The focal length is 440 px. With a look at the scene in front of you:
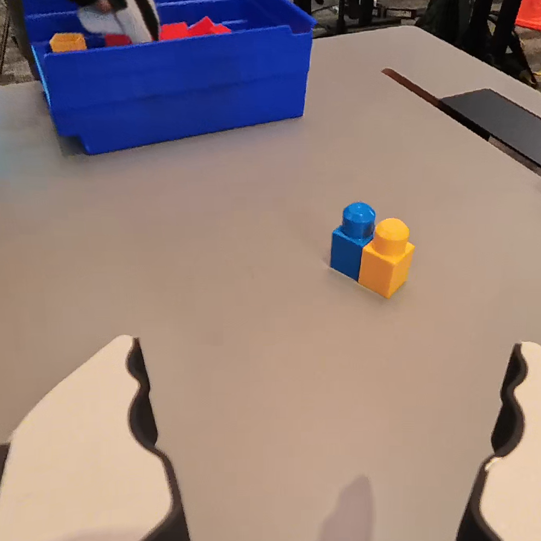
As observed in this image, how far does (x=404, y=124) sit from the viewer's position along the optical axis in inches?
23.89

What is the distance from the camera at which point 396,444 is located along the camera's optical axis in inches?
10.44

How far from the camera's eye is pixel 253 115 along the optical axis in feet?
1.955

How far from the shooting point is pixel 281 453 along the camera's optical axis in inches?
10.50

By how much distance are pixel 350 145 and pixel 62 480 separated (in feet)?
1.770

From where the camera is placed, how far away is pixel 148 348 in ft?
1.117

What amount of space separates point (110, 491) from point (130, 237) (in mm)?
389

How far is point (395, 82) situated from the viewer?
27.76 inches

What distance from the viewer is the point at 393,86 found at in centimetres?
69.5

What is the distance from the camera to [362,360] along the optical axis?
0.320m

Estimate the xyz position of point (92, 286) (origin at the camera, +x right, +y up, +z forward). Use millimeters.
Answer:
(-145, -20, 395)

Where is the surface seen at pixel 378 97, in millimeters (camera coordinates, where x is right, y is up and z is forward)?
(158, 231, 667)

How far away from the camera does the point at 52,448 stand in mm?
83

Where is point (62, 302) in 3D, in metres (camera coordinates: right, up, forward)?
(-0.164, -0.032, 0.383)
